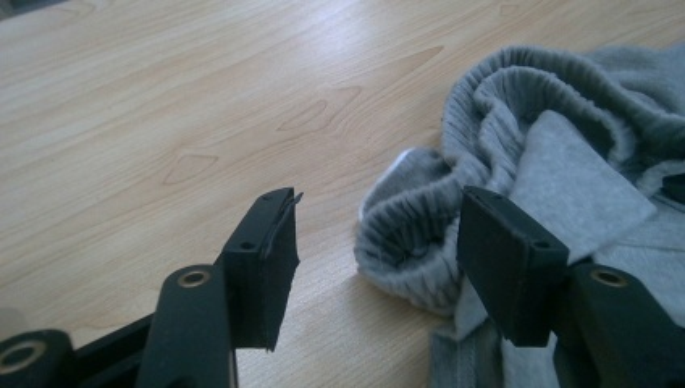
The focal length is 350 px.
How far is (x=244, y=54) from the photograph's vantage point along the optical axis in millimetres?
236

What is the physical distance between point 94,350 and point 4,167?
7.74 inches

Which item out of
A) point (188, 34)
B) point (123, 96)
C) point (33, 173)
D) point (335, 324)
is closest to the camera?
point (335, 324)

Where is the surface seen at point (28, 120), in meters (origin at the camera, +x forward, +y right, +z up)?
(0.204, -0.185, 0.043)

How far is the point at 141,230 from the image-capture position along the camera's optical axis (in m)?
0.175

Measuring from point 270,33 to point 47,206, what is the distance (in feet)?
0.561

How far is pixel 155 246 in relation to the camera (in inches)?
6.75

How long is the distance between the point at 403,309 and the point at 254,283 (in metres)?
0.109

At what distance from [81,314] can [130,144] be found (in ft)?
0.305

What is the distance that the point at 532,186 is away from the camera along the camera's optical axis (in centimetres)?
13.1

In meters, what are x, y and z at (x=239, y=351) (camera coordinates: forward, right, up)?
(0.151, -0.045, -0.068)

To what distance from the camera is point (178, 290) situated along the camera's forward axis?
0.205 feet

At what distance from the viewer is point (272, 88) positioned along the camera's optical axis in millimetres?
223

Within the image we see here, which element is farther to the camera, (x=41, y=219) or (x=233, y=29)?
(x=233, y=29)

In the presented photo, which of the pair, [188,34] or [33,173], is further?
[188,34]

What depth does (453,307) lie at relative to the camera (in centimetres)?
14.8

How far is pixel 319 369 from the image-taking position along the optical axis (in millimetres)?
149

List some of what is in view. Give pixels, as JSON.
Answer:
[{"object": "garment", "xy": [582, 122]}]
